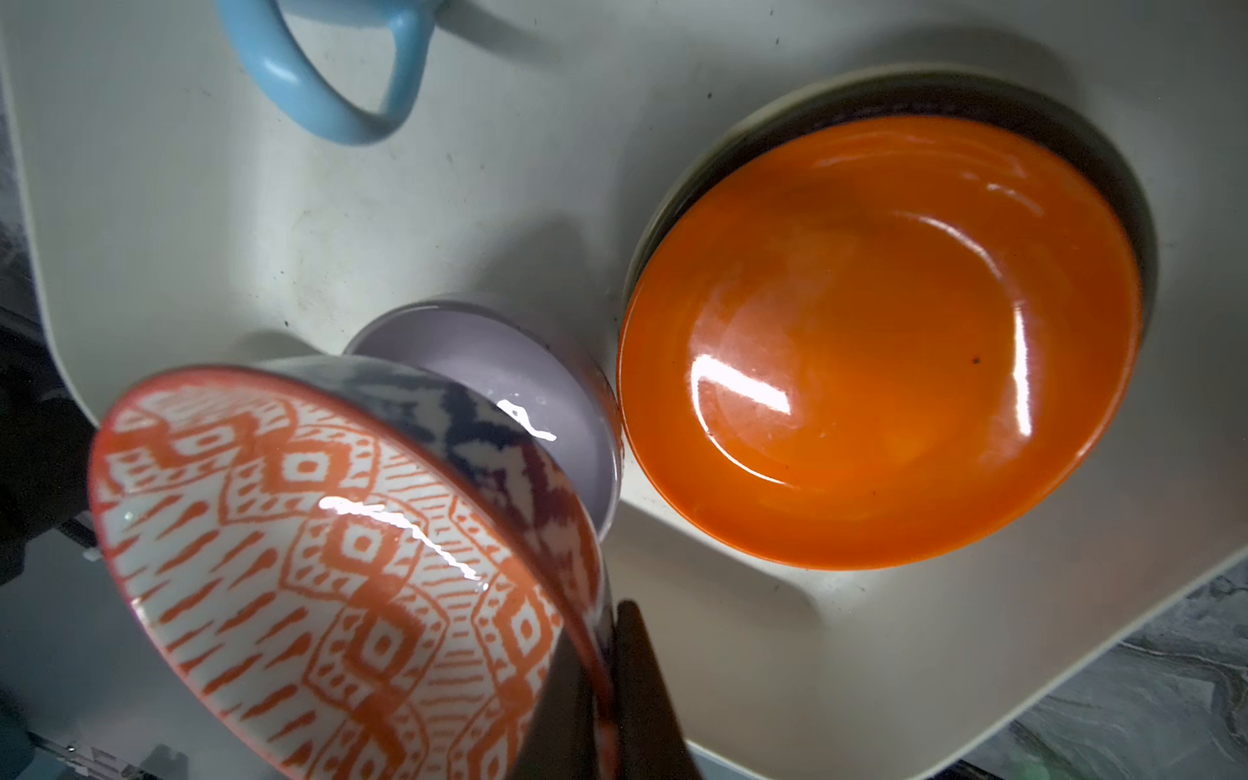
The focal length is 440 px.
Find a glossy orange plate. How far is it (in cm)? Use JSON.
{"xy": [881, 326], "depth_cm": 14.5}
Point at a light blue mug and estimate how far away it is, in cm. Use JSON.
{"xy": [296, 88], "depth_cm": 9.4}
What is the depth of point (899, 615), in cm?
19.4
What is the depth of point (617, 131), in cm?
16.9
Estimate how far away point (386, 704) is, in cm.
12.3
